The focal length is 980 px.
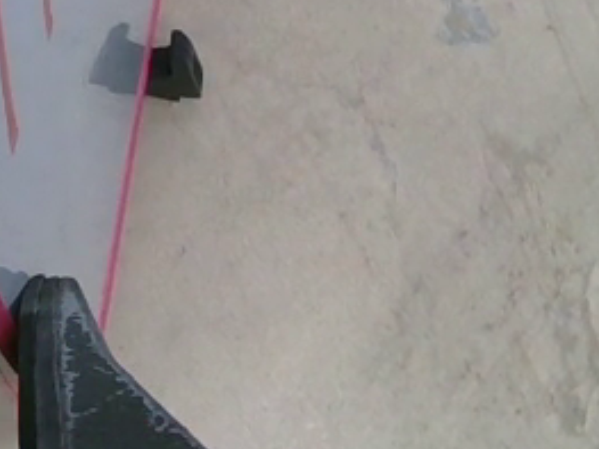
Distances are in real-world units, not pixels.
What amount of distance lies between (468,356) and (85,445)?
13.43 inches

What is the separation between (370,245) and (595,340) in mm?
110

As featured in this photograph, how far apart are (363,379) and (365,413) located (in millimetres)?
12

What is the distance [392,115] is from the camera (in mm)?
425

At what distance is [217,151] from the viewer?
0.38m

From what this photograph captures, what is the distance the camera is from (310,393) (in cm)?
37.3

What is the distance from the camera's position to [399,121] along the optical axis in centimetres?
42.6

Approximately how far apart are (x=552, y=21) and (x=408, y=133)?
108 mm

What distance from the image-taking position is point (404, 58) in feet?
1.43

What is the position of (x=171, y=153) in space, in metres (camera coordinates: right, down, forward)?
(-0.048, -0.026, 0.367)

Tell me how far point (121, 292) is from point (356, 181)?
4.44 inches

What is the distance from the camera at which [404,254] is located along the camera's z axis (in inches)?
16.14

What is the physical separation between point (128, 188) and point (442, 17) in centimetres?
17.7

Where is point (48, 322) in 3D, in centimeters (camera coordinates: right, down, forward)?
(-3.0, 1.2, 11.7)

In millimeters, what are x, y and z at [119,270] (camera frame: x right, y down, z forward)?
(-64, 16, 346)

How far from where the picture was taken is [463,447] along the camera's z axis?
40.1 cm

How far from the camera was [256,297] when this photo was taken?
0.37 m

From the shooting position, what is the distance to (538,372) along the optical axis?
0.43 meters
